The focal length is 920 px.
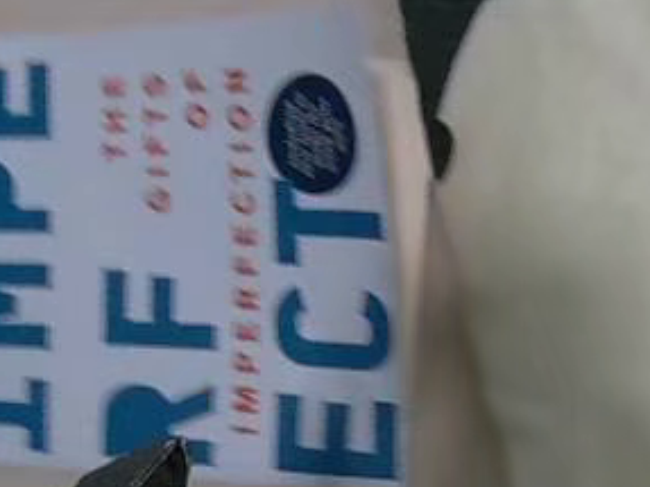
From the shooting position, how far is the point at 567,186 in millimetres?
250

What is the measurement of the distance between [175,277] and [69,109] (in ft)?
0.225

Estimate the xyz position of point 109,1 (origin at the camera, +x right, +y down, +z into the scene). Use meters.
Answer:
(-0.079, -0.089, 0.357)

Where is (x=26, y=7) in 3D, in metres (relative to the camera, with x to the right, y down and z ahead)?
(-0.112, -0.088, 0.366)

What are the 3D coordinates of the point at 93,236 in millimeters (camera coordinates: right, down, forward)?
(-75, -2, 307)

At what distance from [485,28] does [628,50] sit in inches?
1.70

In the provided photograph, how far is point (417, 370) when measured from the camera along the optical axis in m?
0.276

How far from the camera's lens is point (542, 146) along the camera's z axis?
0.844 feet

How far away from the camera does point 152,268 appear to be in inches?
11.78

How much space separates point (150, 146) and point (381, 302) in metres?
0.093

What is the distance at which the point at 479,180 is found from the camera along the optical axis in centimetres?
26.7

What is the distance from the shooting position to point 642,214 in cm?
23.9

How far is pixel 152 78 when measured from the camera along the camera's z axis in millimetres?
308

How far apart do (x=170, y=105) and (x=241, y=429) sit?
0.346 feet

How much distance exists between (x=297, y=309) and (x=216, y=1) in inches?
5.08

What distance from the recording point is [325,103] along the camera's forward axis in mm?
278

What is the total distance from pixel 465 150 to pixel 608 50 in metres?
0.048

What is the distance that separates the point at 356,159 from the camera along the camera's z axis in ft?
0.898
